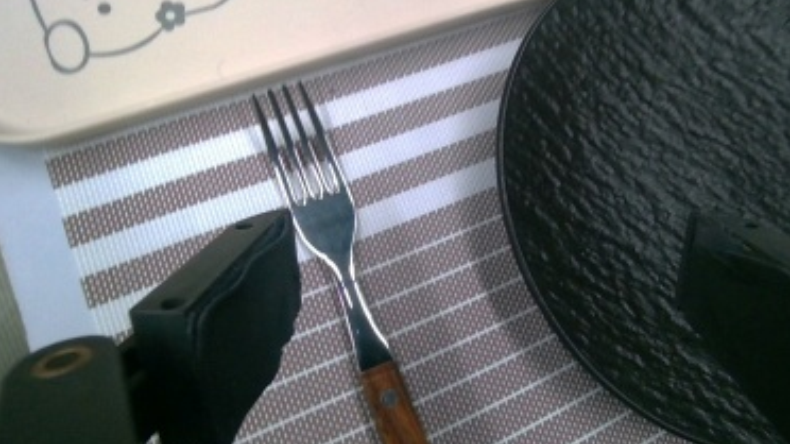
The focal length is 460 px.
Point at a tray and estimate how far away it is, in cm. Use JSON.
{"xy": [149, 30], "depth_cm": 17.4}
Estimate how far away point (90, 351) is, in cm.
6.2
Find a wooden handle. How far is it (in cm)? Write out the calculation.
Position in the image: (398, 421)
Opposite edges: (376, 421), (413, 406)
Apparent span = √((413 - 376)² + (421 - 406)²) = 40 px
True span ≈ 1.4 cm
Depth = focal length · true span / apparent span = 460 · 1.4 / 40 = 16.1 cm
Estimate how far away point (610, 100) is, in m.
0.19
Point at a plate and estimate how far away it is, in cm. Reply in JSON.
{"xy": [699, 96], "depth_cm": 19.7}
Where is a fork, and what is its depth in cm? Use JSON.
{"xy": [308, 177], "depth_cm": 17.4}
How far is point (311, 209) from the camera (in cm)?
17.2
